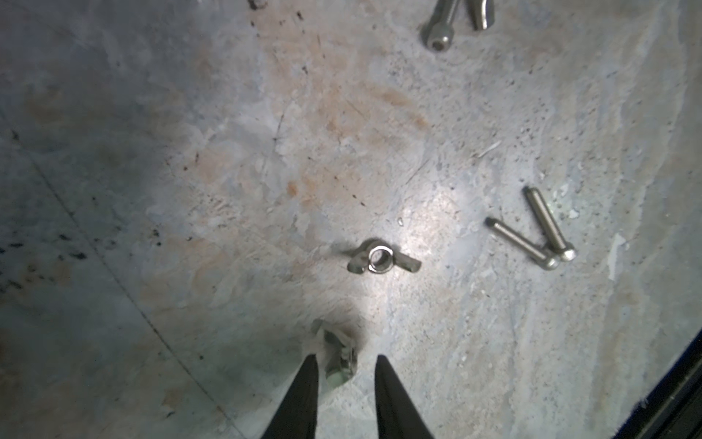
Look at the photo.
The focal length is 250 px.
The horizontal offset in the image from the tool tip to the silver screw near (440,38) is 1.3 in to the right.
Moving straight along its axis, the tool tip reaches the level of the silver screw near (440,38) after 1.7 in.
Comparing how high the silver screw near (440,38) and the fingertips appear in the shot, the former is higher.
